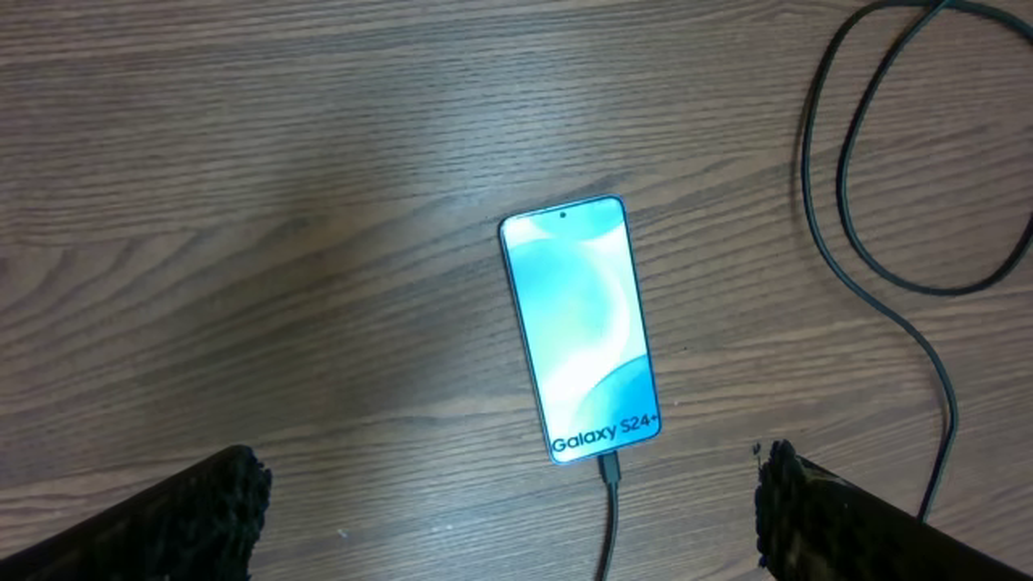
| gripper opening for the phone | 7.3 cm. |
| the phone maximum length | 15.6 cm. |
